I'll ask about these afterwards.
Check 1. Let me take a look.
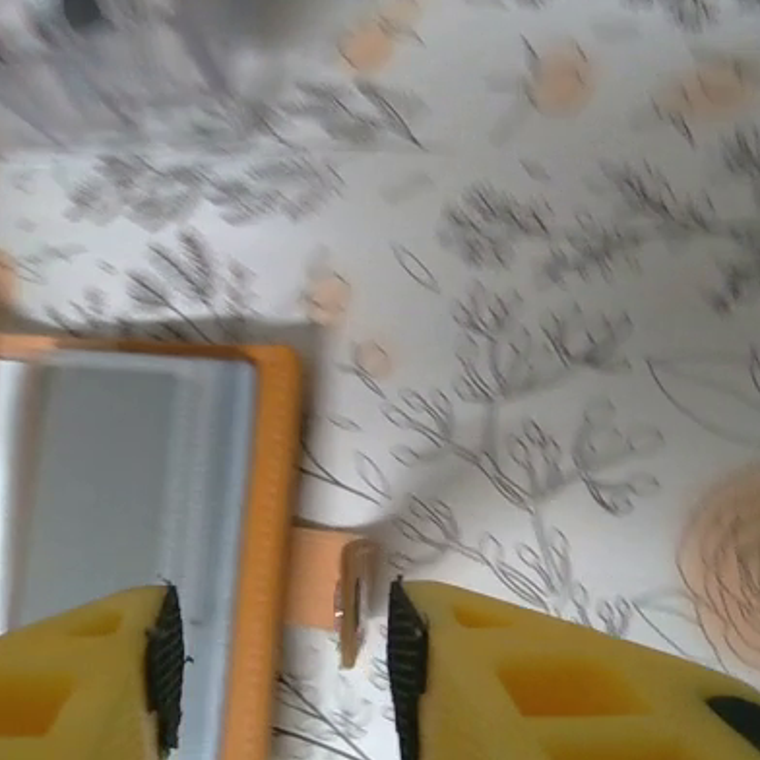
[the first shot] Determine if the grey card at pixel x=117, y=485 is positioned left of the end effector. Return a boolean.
true
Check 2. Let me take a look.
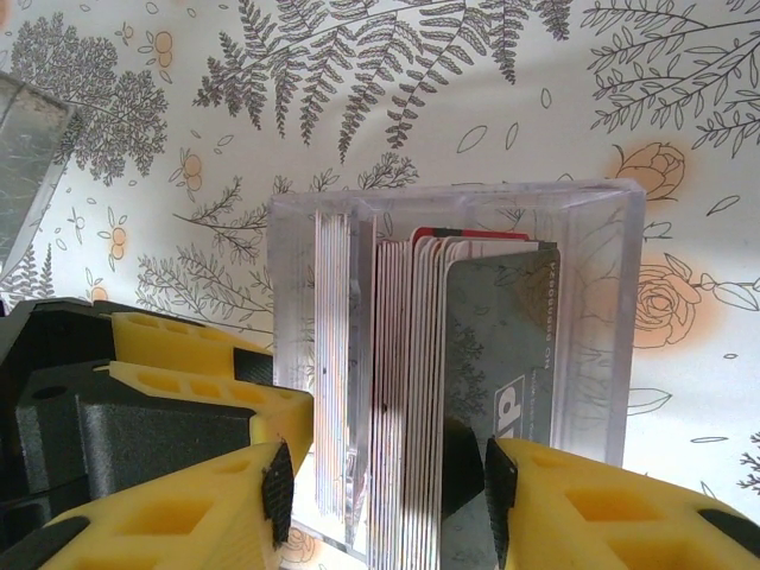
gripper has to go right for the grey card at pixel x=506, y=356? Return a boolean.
true
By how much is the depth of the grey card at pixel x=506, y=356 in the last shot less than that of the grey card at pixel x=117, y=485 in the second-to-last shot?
3.5 inches
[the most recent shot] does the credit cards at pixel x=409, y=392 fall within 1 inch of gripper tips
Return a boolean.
true
